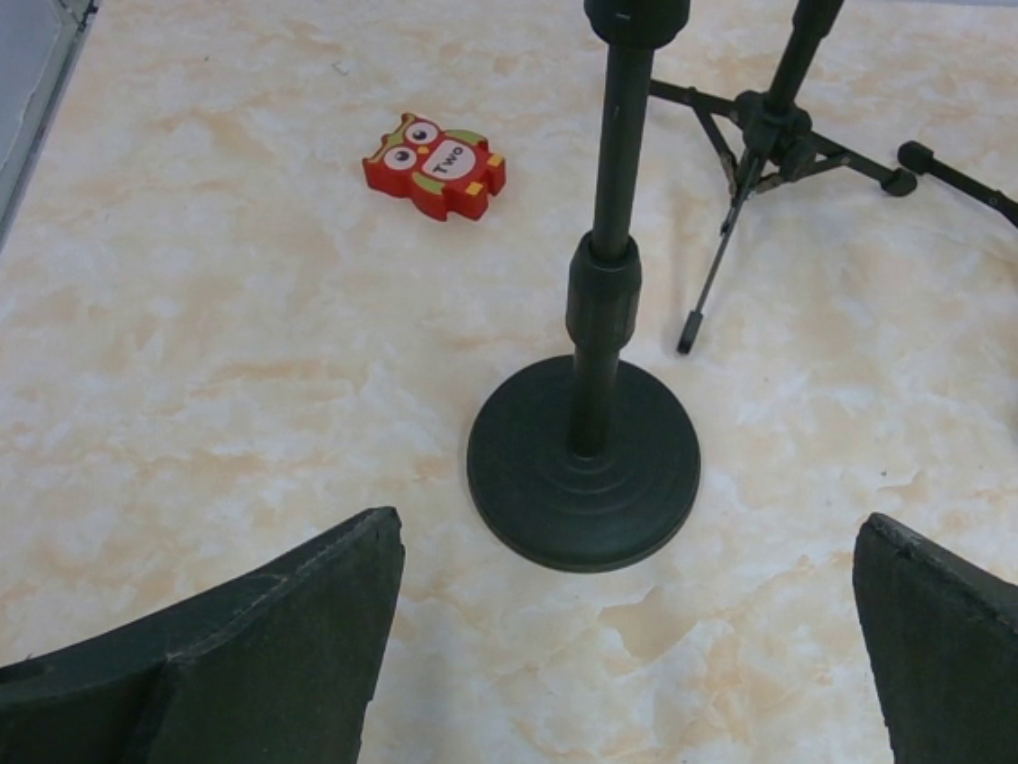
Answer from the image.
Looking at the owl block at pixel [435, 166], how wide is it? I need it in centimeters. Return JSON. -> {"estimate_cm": 7.2}
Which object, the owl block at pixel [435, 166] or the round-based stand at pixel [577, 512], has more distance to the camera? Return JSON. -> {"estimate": "owl block"}
